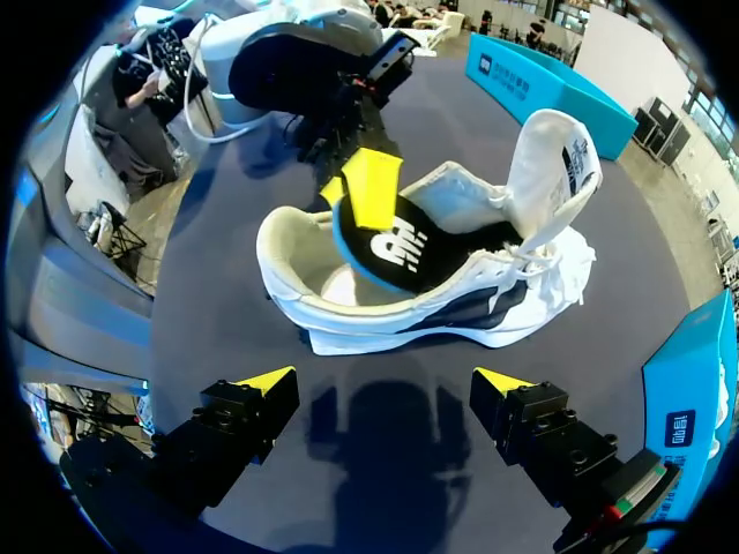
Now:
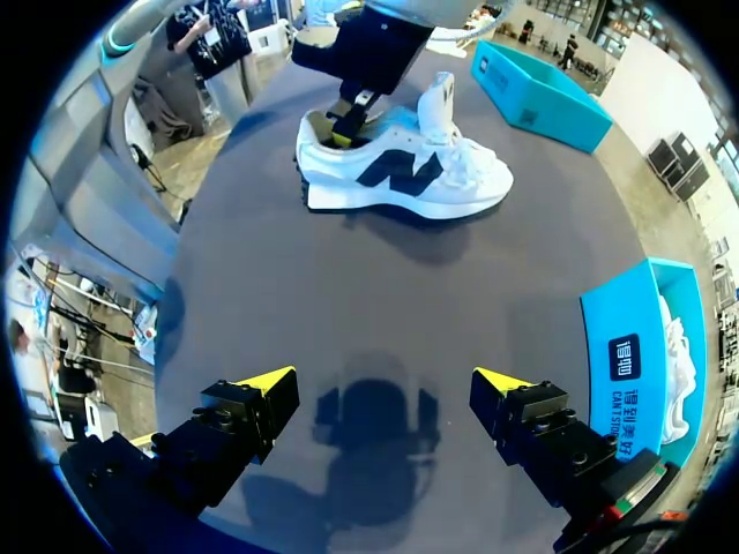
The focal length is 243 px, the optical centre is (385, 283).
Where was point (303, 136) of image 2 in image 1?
[271, 272]
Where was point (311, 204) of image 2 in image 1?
[317, 350]
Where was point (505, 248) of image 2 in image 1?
[580, 346]
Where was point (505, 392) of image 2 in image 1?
on the gripper
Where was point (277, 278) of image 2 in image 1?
[301, 459]
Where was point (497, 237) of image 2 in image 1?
[571, 333]
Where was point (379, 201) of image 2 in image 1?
[427, 335]
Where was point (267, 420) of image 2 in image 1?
on the gripper
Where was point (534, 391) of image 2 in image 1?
on the gripper
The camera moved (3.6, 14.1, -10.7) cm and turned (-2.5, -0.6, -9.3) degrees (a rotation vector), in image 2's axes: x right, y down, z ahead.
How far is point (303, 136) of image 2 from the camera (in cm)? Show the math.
Match in image 1: (271, 272)
Lens distortion: too large to triangulate
Depth: about 22.0 cm
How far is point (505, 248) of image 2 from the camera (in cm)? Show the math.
Match in image 1: (580, 346)
Lens distortion: too large to triangulate
Depth: about 30.2 cm
